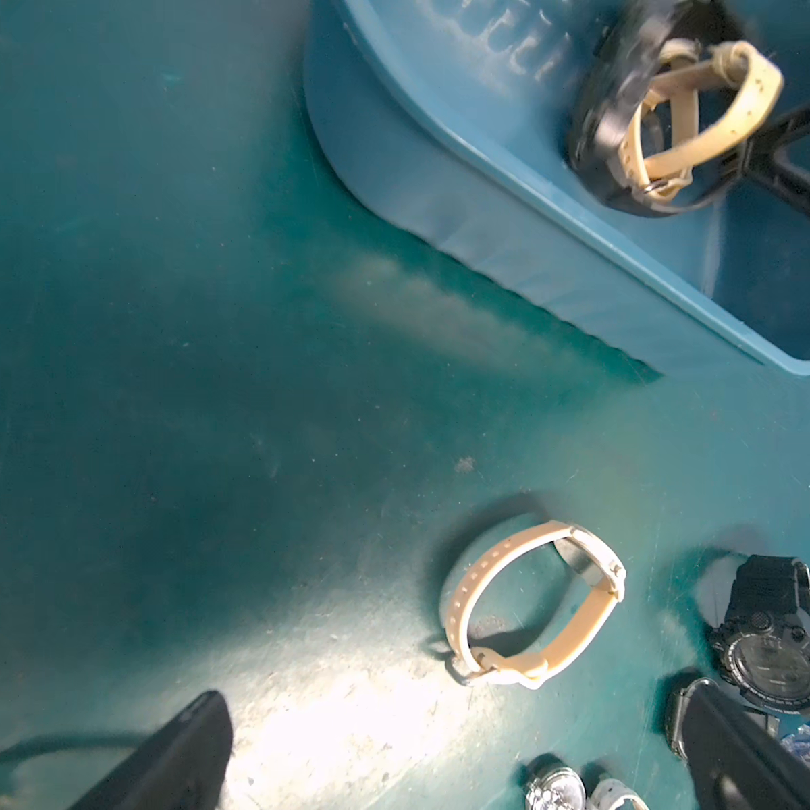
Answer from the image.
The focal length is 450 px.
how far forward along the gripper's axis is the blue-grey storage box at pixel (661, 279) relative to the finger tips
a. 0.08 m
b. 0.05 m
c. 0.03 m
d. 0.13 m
a. 0.08 m
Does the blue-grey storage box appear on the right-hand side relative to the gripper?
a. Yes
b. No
a. Yes
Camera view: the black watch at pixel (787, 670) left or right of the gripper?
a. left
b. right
b. right
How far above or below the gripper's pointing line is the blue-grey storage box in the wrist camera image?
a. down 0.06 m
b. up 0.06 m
b. up 0.06 m
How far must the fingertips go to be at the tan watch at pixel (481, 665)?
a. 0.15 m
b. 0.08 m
b. 0.08 m
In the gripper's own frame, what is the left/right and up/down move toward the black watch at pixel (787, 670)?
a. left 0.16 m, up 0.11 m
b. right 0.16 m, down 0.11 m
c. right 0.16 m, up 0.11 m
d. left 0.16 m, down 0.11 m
b. right 0.16 m, down 0.11 m
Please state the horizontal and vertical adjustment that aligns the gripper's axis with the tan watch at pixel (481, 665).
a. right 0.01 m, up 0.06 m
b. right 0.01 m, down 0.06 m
b. right 0.01 m, down 0.06 m
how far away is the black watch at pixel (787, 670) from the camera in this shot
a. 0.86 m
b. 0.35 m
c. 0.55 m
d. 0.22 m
d. 0.22 m
